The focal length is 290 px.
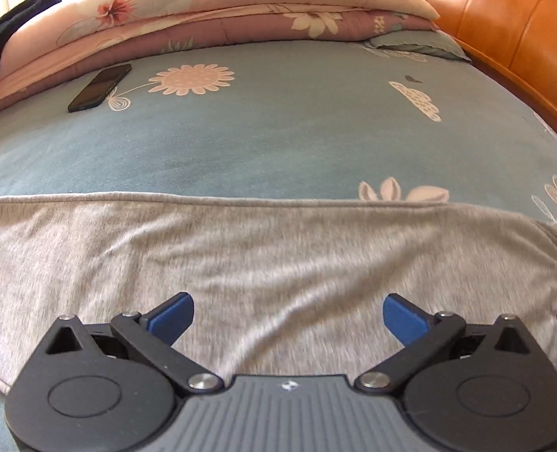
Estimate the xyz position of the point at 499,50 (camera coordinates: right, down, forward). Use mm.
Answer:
(683, -554, 585)

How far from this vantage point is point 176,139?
0.32 m

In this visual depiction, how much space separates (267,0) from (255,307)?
64.1 centimetres

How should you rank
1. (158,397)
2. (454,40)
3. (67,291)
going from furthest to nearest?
1. (454,40)
2. (67,291)
3. (158,397)

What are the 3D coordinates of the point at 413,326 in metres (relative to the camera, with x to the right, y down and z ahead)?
(0.054, 0.040, 0.103)

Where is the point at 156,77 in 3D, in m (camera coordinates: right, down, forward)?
(-0.216, -0.261, 0.434)

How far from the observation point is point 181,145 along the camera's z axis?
31.0 cm

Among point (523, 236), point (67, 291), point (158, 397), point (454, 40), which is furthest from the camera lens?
point (454, 40)

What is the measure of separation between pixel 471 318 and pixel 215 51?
0.62 meters

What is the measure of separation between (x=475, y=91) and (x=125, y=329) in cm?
78.0

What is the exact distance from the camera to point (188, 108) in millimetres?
363

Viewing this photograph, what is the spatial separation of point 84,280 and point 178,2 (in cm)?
56.3

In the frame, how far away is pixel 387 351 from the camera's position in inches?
7.22

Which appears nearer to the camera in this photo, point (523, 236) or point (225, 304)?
point (225, 304)

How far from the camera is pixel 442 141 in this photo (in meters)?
0.35

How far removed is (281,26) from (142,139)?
46.6 cm

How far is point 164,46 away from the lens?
50.6cm

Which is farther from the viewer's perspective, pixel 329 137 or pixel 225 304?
pixel 329 137

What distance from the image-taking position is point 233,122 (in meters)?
0.34

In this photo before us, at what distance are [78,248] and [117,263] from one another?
4.5cm

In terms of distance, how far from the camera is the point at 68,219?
0.748ft

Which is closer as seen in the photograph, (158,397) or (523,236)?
(158,397)

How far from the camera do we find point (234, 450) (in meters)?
0.04
